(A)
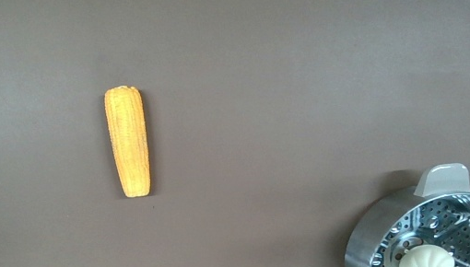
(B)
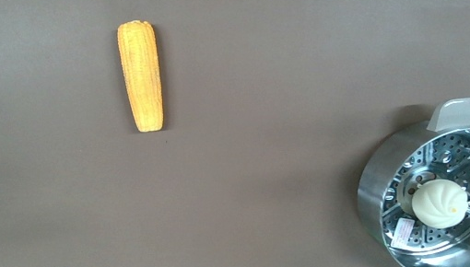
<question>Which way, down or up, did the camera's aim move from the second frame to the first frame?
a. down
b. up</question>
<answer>b.</answer>
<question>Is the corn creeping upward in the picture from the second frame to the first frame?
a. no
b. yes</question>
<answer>a.</answer>
